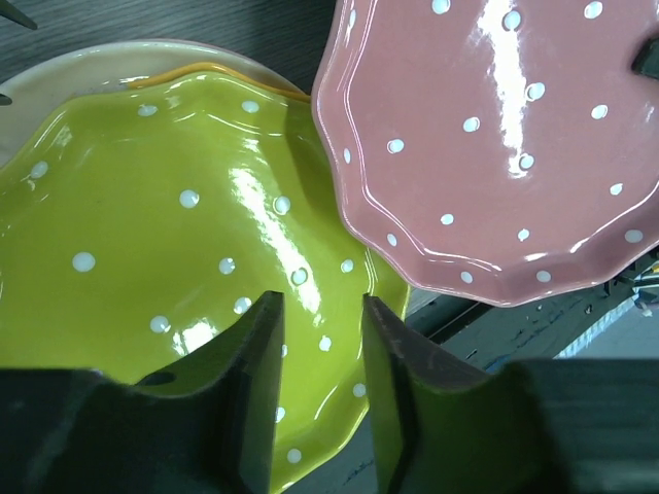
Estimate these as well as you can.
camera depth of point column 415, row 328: 0.32 metres.
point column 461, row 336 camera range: 0.33 metres.
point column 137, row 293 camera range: 0.16 metres.
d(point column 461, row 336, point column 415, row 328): 0.05 metres.
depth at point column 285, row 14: 0.21 metres.
